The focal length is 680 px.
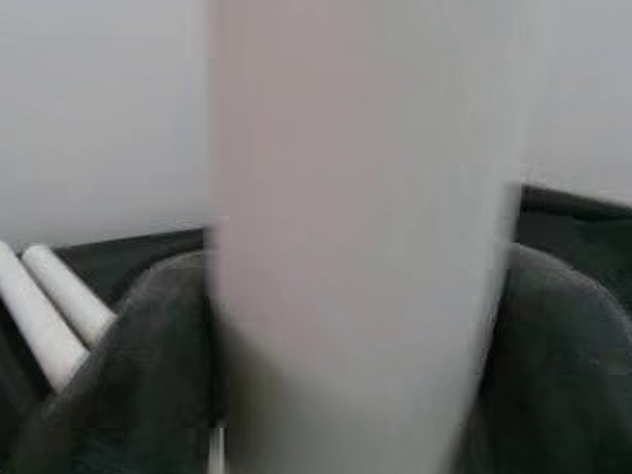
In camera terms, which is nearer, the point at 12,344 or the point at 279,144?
the point at 279,144

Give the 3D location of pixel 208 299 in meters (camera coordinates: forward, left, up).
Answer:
(0.079, 0.013, -0.007)

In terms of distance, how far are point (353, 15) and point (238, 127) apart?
0.61 inches

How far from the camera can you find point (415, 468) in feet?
0.25

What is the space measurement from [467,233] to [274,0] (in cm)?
2.9

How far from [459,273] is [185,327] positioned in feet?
0.10

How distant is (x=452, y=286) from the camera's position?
6.9 cm

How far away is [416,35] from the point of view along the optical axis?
61 millimetres

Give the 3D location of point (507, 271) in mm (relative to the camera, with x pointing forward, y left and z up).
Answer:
(76, -22, -4)

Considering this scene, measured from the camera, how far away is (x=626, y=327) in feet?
0.23

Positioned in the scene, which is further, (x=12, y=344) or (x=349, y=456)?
(x=12, y=344)

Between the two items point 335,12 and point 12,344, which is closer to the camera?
point 335,12

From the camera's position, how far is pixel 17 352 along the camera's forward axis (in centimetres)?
48.6

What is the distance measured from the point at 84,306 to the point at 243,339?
48.0 cm

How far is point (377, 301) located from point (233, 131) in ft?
0.07

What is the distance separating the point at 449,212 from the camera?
66 millimetres

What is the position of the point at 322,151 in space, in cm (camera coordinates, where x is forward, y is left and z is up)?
(6.5, -0.1, 0.8)

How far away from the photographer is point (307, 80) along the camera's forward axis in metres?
0.06

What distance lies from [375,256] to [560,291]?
0.074ft

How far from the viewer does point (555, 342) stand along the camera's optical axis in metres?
0.07

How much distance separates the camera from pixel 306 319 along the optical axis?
70 millimetres
